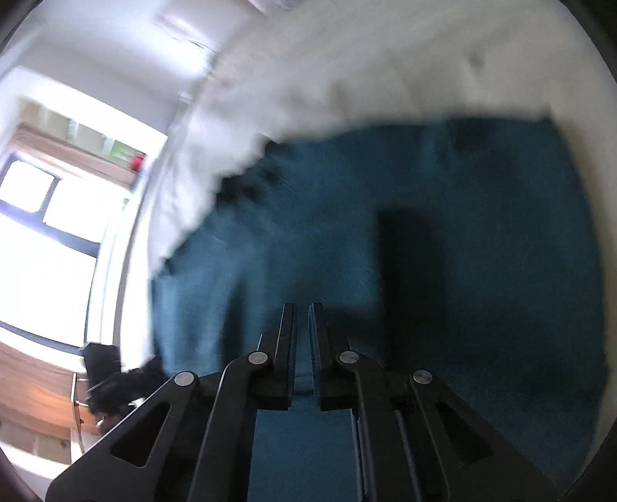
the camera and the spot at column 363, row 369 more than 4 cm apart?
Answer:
Yes
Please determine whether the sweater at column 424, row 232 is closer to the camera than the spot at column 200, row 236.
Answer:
Yes
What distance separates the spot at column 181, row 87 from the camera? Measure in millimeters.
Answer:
1688
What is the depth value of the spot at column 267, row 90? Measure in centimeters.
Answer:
34.5
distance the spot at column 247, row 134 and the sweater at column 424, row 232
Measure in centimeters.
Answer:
30.1
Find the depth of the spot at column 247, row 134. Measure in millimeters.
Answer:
324
